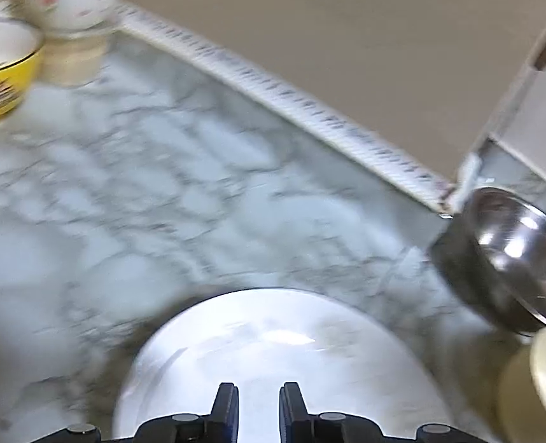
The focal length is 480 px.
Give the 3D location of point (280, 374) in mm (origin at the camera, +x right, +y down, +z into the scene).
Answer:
(5, 98, 296)

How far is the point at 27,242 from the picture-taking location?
0.319m

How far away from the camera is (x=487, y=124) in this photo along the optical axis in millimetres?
370

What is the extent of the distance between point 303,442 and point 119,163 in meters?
0.358

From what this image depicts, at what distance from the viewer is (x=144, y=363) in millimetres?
247

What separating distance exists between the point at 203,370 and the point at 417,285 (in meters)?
0.227

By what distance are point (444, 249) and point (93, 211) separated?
0.338 m

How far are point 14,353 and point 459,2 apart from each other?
16.09 inches

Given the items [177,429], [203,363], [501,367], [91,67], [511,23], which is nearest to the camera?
[177,429]

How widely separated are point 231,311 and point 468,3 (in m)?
0.297

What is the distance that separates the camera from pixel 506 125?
0.583m

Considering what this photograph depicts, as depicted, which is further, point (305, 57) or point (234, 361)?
point (305, 57)

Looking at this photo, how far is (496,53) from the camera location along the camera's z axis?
336mm

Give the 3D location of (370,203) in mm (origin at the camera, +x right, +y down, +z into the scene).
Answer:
(93, -19, 450)

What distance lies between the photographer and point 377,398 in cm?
30.0

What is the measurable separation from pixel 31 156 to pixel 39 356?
20.2 cm

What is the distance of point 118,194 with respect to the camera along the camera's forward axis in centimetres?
38.3

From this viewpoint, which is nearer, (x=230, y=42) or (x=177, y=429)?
(x=177, y=429)

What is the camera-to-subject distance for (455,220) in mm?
444

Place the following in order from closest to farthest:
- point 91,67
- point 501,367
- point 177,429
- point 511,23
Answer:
point 177,429
point 511,23
point 501,367
point 91,67

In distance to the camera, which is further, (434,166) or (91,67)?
(91,67)

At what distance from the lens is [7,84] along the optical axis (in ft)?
1.162

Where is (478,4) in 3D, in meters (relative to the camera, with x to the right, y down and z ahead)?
(0.161, -0.176, 0.325)
